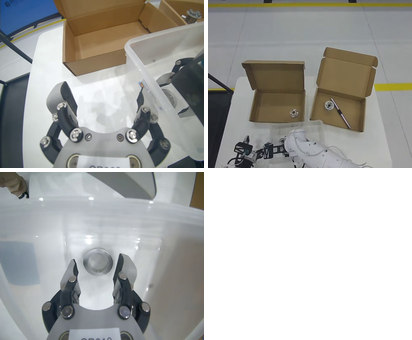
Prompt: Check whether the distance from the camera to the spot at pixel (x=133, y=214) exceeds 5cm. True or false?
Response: True

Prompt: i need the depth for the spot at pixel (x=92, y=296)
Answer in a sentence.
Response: Looking through the camera, the spot at pixel (x=92, y=296) is about 17.5cm away.

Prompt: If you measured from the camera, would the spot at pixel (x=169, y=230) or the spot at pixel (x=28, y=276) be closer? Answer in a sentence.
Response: Between the spot at pixel (x=169, y=230) and the spot at pixel (x=28, y=276), the one more in the foreground is the spot at pixel (x=169, y=230).

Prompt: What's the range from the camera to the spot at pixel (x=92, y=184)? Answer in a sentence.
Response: The range from the camera to the spot at pixel (x=92, y=184) is 10.8cm.

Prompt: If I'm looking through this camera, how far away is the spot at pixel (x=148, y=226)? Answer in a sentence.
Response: The spot at pixel (x=148, y=226) is at a depth of 12.5cm.

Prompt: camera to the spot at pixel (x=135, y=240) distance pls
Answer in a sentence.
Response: The depth of the spot at pixel (x=135, y=240) is 13.2cm.

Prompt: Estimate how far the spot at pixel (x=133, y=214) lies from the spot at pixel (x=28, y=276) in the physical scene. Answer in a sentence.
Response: From the spot at pixel (x=28, y=276) to the spot at pixel (x=133, y=214) it is 23.7cm.

